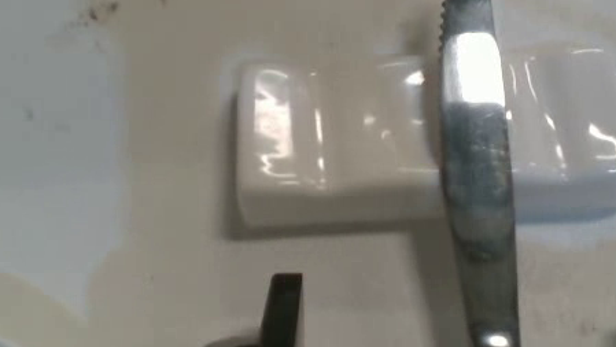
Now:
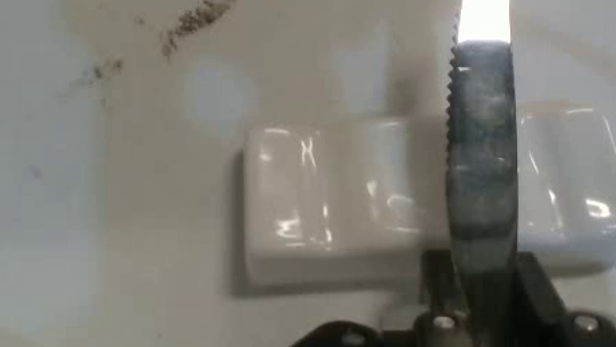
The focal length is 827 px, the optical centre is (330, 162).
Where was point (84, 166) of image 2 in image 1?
[78, 109]
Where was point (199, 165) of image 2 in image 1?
[195, 108]
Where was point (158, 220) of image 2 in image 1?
[153, 163]
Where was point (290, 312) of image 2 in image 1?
[286, 255]
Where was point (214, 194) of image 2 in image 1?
[210, 137]
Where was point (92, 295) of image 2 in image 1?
[86, 237]
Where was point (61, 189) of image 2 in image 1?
[54, 132]
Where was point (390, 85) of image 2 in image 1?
[391, 28]
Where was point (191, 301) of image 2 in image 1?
[186, 243]
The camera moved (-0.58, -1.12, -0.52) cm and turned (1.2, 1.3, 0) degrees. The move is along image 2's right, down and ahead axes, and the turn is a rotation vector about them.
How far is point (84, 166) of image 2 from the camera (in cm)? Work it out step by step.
Match in image 1: (78, 109)
Lens distortion: small
Without the rotation = (78, 109) rotated by (-1.2, -1.3, 0) degrees = (58, 126)
Shift in y = 126 - 166 = -40 px
Pixels from centre = 126 - 162 = -36 px
Depth = (focal length · move down - pixels from centre · move ahead) / shift = (827 · (-1.12) - (-36) · (-0.52)) / (-40) = (-926.24 - 18.72) / (-40) = -944.96 / (-40) = 23.6 cm
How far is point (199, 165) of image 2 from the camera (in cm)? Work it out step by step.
Match in image 1: (195, 108)
Lens distortion: small
Without the rotation = (195, 108) rotated by (-1.2, -1.3, 0) degrees = (176, 125)
Shift in y = 125 - 165 = -40 px
Pixels from centre = 125 - 162 = -37 px
Depth = (focal length · move down - pixels from centre · move ahead) / shift = (827 · (-1.12) - (-37) · (-0.52)) / (-40) = (-926.24 - 19.24) / (-40) = -945.48 / (-40) = 23.6 cm
